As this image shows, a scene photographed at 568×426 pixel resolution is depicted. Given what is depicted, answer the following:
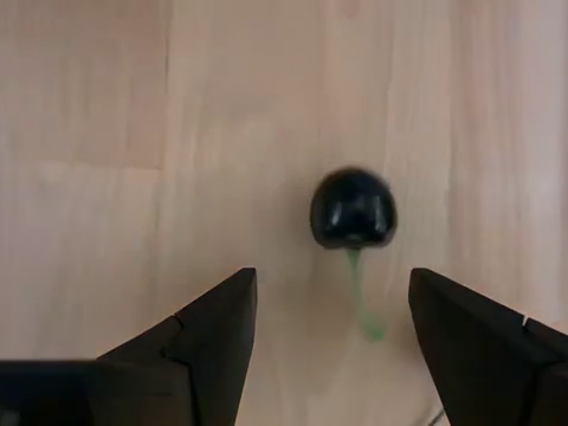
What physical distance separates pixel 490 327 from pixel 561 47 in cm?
13.4

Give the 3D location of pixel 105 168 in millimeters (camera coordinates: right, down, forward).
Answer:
(-51, -13, 109)

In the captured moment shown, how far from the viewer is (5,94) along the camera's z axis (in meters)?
0.105

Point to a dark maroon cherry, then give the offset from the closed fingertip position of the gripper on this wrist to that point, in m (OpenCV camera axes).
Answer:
(353, 210), offset (0.008, -0.021, -0.001)

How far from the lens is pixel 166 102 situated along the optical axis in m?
0.114

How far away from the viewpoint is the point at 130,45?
0.369 feet

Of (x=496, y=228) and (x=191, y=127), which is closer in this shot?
(x=191, y=127)

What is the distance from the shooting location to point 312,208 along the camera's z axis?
11.4cm

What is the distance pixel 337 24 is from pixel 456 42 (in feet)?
0.146

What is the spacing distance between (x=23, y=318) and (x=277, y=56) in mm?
106

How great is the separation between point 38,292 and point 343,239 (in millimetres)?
86

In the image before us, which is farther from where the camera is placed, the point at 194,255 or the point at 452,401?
the point at 194,255

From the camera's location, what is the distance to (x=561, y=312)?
0.460 ft

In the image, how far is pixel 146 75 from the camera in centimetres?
11.3

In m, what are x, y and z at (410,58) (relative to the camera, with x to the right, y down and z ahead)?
(0.043, -0.053, 0.131)

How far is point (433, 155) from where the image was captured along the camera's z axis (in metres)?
0.132

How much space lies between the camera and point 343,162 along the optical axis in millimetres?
125

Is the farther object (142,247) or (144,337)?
(142,247)
